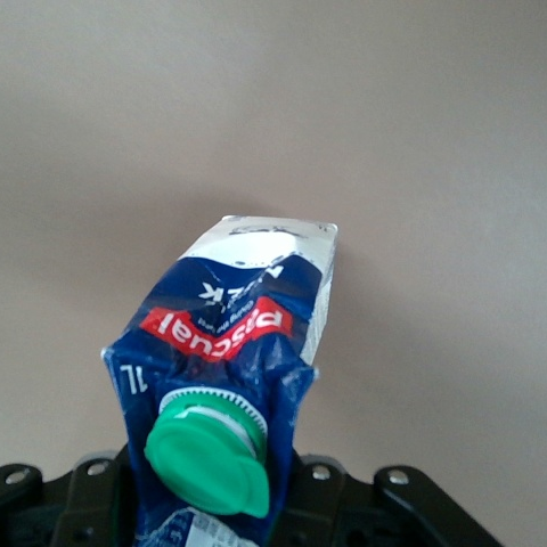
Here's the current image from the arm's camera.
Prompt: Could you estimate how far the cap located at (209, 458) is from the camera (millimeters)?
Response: 108 mm

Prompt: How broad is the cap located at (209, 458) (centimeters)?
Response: 3.1 cm

